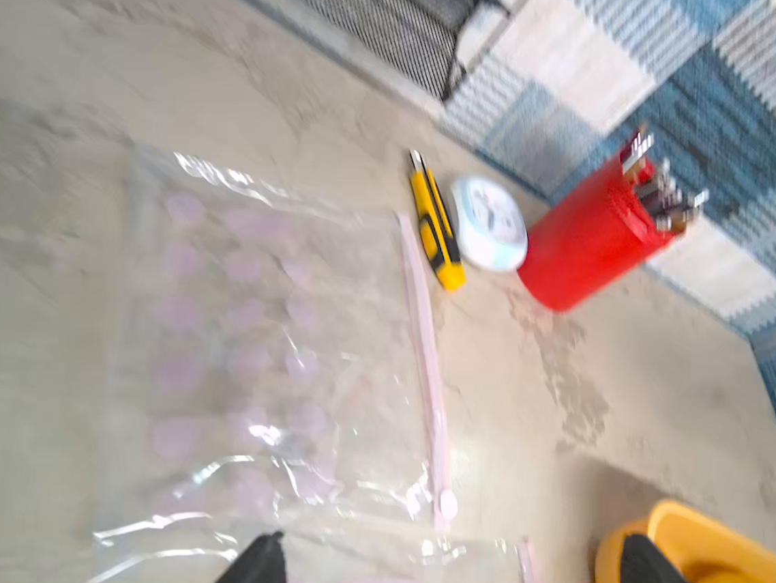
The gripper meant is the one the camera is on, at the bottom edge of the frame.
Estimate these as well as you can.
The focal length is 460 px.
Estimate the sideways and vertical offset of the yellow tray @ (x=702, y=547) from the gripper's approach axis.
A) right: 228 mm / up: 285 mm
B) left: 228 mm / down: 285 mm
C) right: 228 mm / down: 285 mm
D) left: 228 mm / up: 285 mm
C)

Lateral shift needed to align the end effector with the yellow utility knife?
left: 17 mm

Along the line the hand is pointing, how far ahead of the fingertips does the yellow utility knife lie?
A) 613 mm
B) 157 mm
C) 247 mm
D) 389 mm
D)

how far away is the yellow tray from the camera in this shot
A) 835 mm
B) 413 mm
B)

